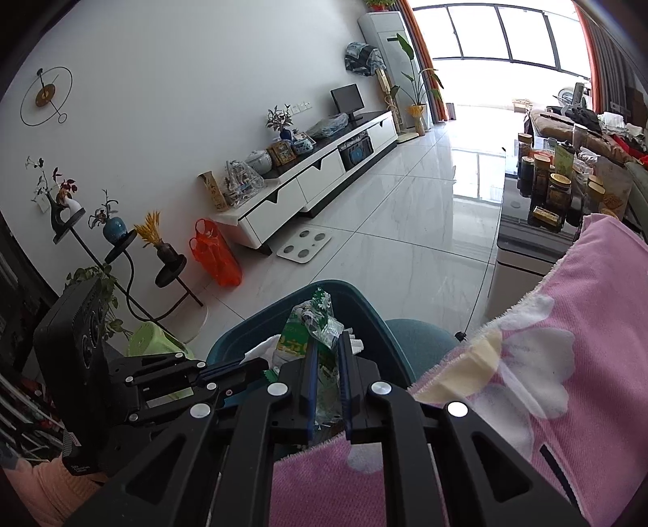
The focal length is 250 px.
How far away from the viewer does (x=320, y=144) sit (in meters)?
1.641

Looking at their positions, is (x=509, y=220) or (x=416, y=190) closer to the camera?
(x=509, y=220)

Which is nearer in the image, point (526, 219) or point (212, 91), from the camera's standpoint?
point (526, 219)

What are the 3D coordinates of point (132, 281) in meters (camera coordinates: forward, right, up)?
(1.146, -1.152, -0.006)

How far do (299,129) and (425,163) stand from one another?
1083 millimetres

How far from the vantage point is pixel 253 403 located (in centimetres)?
6.9

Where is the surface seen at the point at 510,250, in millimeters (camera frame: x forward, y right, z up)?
(504, 468, 77)

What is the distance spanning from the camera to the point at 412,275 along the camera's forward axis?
1.059 meters

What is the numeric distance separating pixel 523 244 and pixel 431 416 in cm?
67.9

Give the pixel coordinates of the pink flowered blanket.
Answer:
(567, 365)

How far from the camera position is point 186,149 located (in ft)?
3.879

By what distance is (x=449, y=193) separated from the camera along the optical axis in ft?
4.679

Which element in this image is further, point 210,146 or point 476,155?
point 476,155

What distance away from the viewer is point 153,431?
0.301 feet

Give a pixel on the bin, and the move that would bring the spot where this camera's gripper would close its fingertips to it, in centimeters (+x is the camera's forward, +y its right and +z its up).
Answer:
(259, 328), offset (14.1, -7.7, -1.8)

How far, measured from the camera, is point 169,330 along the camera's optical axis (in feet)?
4.350

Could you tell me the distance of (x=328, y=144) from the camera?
5.232 ft

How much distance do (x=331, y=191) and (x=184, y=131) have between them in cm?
113.6

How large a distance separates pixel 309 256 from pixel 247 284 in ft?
1.285
